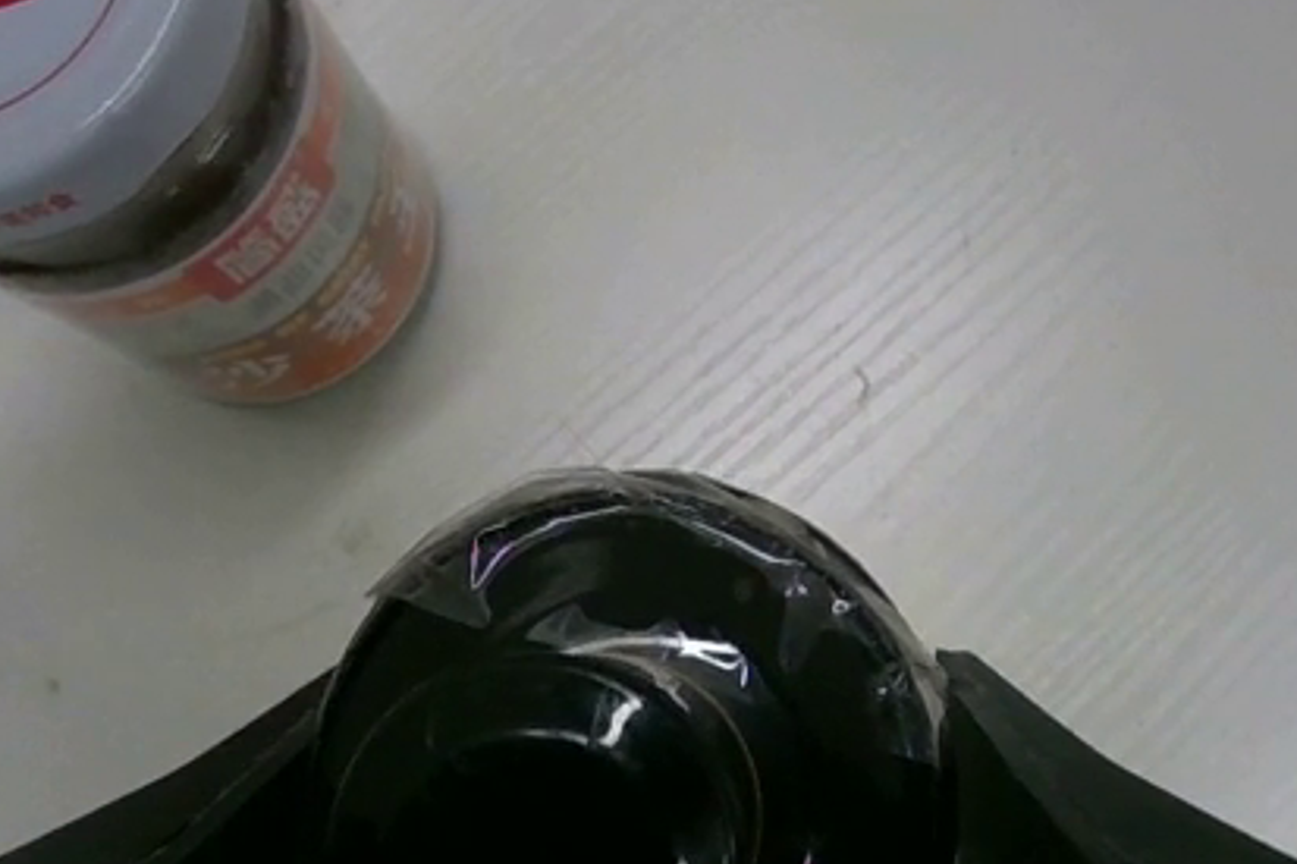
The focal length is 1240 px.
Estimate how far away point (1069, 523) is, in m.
0.22
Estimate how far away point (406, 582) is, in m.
0.11
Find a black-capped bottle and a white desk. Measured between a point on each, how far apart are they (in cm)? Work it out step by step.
Black-capped bottle: pixel (620, 862), depth ~ 8.8 cm
White desk: pixel (1107, 139), depth ~ 22.5 cm
Offset across the image ~ 12.4 cm
Depth offset = 22.5 - 8.8 = 13.7 cm
Straight-line distance = sqrt(offset across the image**2 + depth offset**2) = sqrt(12.4**2 + 13.7**2) = 18.5 cm
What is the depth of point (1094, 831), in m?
0.09
